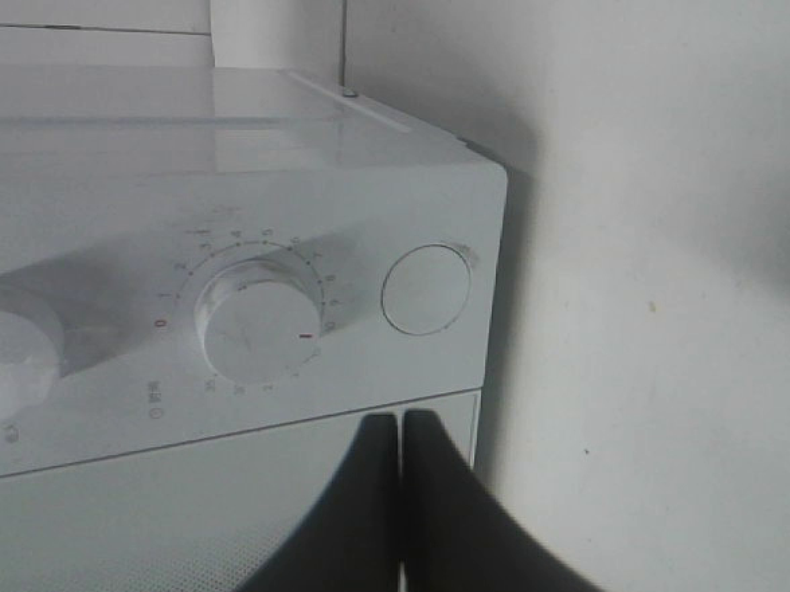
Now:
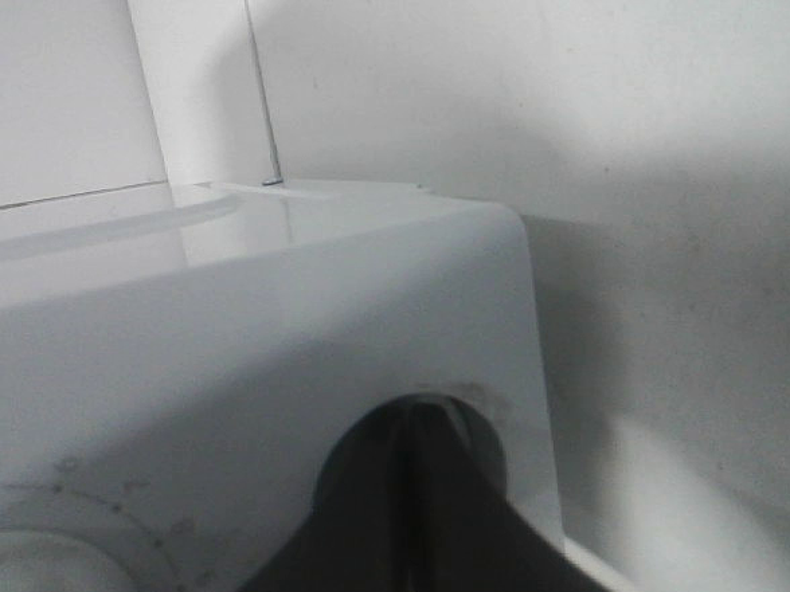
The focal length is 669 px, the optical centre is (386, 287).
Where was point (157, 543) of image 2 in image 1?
[320, 281]
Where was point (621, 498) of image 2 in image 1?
[522, 321]
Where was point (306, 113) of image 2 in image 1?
[379, 45]
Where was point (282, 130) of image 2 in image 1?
[354, 47]
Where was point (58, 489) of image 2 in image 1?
[289, 249]
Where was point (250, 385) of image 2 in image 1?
[370, 224]
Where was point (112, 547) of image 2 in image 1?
[304, 278]
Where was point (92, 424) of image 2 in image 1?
[307, 226]
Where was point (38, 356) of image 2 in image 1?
[294, 193]
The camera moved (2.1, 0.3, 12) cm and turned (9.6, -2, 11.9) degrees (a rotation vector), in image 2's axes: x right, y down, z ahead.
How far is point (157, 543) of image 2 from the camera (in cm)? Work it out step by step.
Same point in image 1: (320, 281)
Lens distortion: small
Corrected for the turn = (320, 281) rotated by (-9.6, 2, -11.9) degrees = (355, 405)
Shift in x = 355 - 157 = 198 px
Pixels from centre = 355 - 386 = -31 px
Depth = (focal length · move right - pixels from centre · move ahead) / shift = (669 · 2.1 - (-31) · 12) / 198 = (1404.9 - (-372)) / 198 = 1776.9 / 198 = 9.0 cm
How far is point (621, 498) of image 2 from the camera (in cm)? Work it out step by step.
Same point in image 1: (522, 321)
Lens distortion: small
Corrected for the turn = (522, 321) rotated by (-9.6, 2, -11.9) degrees = (565, 403)
Shift in y = 403 - 498 = -95 px
Pixels from centre = 403 - 287 = 116 px
Depth = (focal length · move down - pixels from centre · move ahead) / shift = (669 · 0.3 - 116 · 12) / (-95) = (200.7 - 1392) / (-95) = -1191.3 / (-95) = 12.5 cm
